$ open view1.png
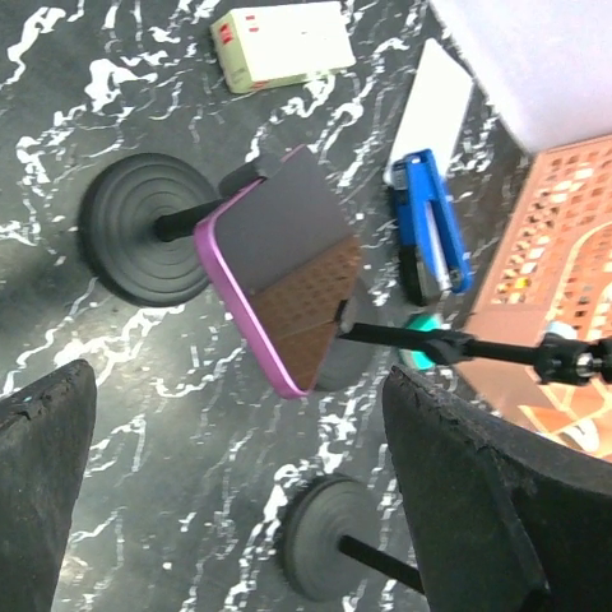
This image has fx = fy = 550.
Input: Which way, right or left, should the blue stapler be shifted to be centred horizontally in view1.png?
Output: Left
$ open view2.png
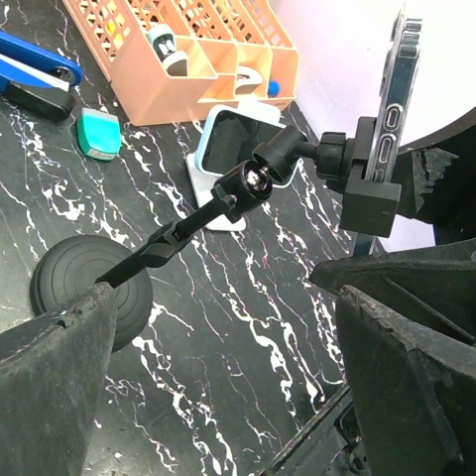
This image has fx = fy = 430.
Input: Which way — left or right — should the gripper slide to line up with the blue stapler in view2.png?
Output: Left
